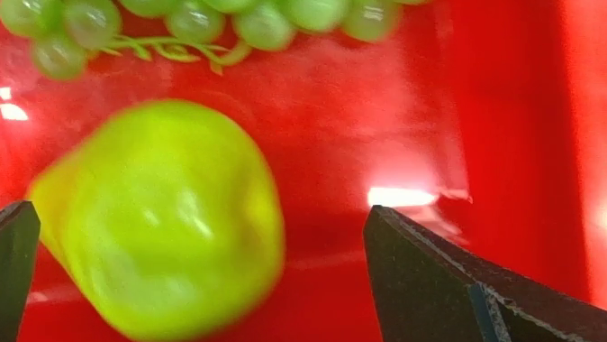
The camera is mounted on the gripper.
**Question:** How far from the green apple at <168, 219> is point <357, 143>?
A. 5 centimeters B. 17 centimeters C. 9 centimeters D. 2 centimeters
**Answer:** C. 9 centimeters

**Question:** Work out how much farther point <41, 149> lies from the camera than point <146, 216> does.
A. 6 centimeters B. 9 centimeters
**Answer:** A. 6 centimeters

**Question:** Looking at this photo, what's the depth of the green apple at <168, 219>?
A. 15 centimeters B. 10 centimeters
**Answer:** A. 15 centimeters

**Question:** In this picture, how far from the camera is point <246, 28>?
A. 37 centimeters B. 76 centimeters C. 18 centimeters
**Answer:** C. 18 centimeters

